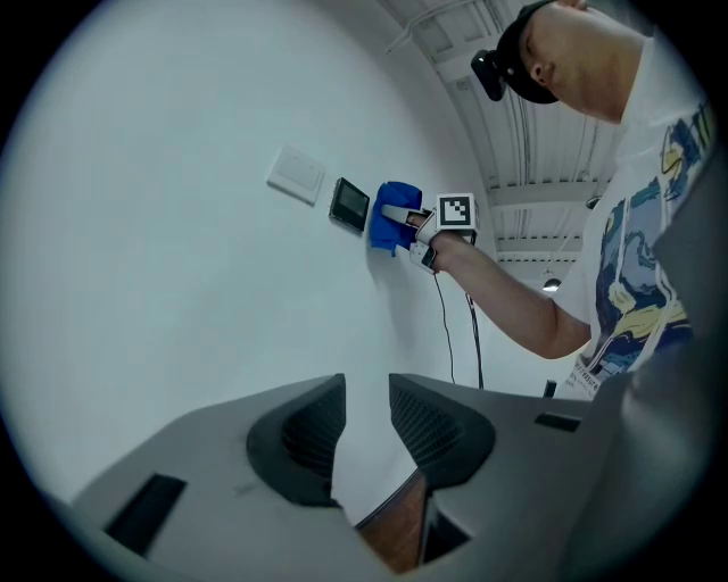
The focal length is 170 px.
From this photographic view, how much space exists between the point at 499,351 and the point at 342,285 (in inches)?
70.40

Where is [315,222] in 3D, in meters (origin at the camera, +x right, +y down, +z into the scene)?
(-0.088, -0.121, 0.287)

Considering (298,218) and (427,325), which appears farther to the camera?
(427,325)

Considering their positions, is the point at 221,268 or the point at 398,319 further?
the point at 398,319

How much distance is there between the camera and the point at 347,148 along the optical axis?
32.7cm

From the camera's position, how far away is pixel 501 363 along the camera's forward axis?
1.329 m

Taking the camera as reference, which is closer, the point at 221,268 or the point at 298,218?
the point at 221,268

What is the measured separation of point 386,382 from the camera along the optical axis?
43.1 cm

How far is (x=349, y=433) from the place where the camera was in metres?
0.341

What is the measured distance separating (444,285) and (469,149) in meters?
1.644

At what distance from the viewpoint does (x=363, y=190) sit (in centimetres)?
36.5

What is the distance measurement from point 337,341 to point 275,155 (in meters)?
0.355

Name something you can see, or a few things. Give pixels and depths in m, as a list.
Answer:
- panel (349,206): 0.325 m

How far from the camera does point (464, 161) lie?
115.3 centimetres

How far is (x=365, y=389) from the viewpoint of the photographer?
378mm

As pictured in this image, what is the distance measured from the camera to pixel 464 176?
109.8 cm

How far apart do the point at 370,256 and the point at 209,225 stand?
0.995 ft

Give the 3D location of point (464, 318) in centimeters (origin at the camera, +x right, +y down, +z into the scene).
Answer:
(61.2, 17.6, 96.2)
